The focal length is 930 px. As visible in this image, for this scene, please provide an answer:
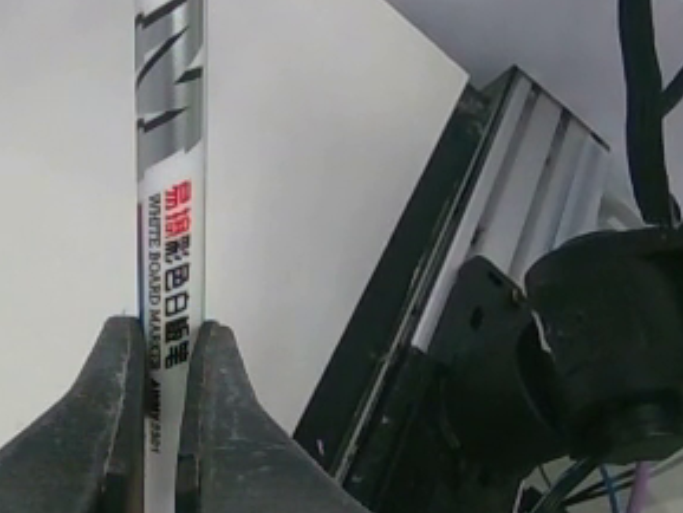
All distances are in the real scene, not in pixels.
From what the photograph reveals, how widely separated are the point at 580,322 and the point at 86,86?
0.250 m

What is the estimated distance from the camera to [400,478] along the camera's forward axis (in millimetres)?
433

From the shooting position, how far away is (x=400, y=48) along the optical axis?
0.614 m

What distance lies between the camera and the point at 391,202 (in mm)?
537

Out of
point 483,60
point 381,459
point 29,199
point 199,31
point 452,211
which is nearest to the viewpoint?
point 199,31

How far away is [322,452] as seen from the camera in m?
0.429

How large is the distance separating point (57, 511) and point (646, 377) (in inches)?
12.58

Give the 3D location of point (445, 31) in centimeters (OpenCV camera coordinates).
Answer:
(7.3, -16.1, 67.6)

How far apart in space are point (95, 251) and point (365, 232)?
0.164 metres

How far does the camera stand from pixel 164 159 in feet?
0.426

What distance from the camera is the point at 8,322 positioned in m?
0.359

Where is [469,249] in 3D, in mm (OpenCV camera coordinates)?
(72, -4, 552)

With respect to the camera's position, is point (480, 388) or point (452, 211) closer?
point (480, 388)

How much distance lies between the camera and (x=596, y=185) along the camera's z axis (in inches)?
26.32

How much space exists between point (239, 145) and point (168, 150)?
35.8 centimetres

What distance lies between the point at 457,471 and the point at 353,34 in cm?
28.3

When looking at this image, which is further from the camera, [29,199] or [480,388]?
[480,388]

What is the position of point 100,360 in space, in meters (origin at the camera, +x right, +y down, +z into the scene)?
(-0.032, 0.014, 0.120)

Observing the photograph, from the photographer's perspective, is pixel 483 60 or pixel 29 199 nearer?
pixel 29 199

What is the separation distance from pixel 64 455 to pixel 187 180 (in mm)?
53

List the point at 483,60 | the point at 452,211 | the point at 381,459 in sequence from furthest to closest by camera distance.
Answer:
the point at 483,60, the point at 452,211, the point at 381,459

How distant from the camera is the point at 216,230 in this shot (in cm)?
44.7

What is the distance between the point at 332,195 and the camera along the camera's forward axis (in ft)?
1.669
